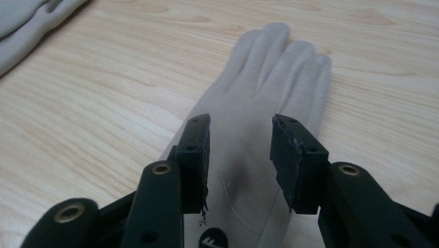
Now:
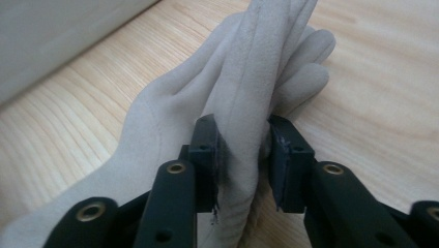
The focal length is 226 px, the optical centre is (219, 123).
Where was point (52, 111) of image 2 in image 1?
out of view
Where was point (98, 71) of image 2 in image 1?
out of view
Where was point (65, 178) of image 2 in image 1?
out of view
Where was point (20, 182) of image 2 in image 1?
out of view
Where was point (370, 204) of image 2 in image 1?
on the gripper
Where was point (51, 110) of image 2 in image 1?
out of view
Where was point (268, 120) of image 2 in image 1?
on the gripper
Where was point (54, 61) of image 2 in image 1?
out of view
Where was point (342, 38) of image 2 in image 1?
out of view
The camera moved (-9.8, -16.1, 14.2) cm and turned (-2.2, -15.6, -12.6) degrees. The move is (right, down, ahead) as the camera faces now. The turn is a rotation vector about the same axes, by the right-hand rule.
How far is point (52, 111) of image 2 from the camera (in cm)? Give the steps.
In image 1: out of view, so can't triangulate
Depth by eye ≈ 16.4 cm
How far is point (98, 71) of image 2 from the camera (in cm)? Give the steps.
In image 1: out of view, so can't triangulate
Depth by eye ≈ 17.7 cm
